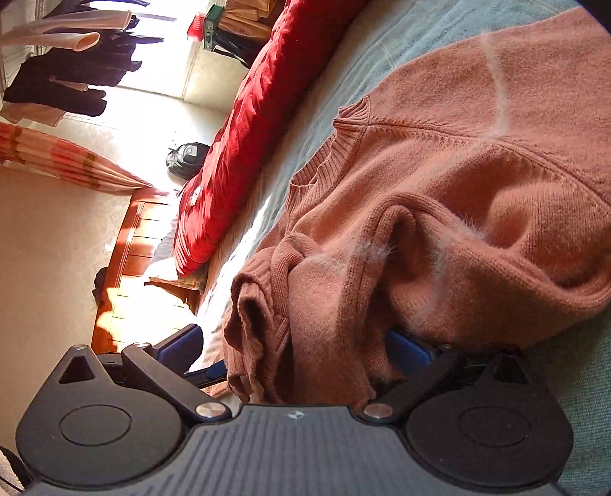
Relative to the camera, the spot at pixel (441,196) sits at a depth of fourteen centimetres.
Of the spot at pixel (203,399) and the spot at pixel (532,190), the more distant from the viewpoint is the spot at pixel (532,190).
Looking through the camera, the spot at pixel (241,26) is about one hundred seventeen centimetres away.
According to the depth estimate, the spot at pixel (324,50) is forty centimetres from the camera.
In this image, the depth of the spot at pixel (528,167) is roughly nine centimetres.
